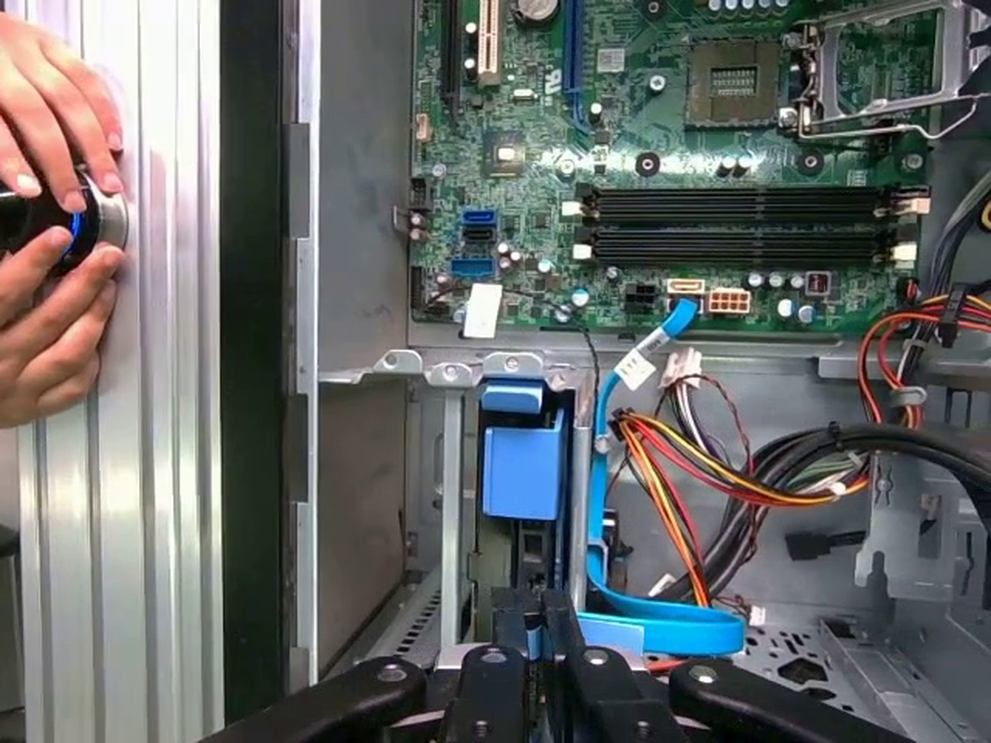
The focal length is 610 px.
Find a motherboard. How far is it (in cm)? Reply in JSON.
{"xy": [613, 166], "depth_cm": 30.3}
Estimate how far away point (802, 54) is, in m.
0.281
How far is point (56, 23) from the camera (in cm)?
36.9
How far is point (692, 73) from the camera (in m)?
0.293
